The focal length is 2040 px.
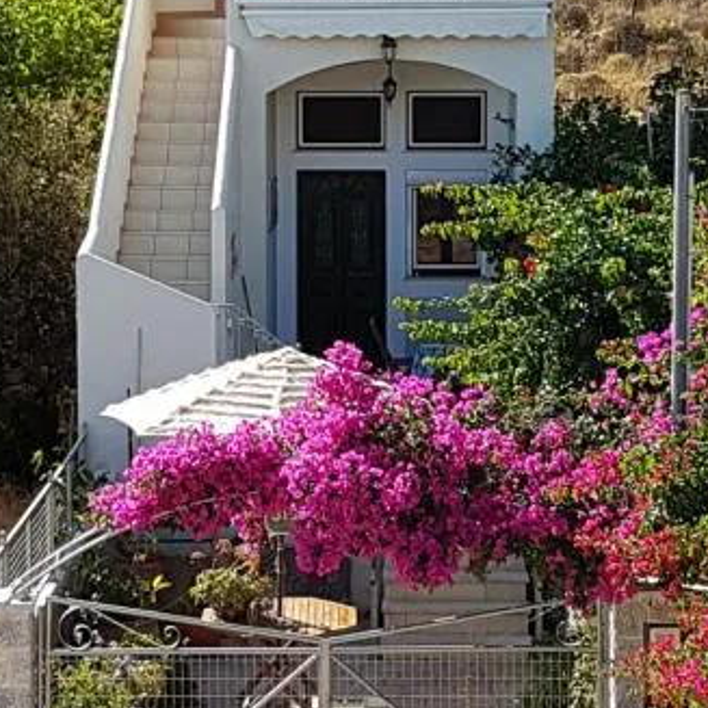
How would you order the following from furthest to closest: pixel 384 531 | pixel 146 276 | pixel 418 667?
pixel 146 276 > pixel 418 667 > pixel 384 531

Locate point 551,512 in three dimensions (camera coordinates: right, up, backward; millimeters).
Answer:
(1076, -862, -11167)

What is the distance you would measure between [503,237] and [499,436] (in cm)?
772

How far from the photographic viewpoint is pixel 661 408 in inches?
476

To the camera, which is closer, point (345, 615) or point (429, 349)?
point (345, 615)

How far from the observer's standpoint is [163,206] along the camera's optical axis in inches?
817

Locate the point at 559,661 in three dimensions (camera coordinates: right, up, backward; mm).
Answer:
(1307, -1953, -13033)

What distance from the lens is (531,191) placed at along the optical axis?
18333 mm

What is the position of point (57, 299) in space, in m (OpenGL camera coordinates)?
(-3.11, 0.57, -21.33)

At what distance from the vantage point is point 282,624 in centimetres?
1573

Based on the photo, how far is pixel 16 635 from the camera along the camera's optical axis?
11.2 metres

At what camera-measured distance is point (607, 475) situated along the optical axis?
11193mm

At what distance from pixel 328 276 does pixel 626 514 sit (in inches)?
474

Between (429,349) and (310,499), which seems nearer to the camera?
(310,499)

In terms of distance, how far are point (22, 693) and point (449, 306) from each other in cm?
919

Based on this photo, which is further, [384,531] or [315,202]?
[315,202]

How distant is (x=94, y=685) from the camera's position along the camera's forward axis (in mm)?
12632

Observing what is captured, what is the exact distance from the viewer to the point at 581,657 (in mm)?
12294

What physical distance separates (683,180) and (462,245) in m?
11.0

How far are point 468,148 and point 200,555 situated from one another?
735 cm

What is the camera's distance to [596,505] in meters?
11.1

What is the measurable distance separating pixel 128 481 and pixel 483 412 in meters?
2.12

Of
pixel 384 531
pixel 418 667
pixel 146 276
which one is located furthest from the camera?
pixel 146 276
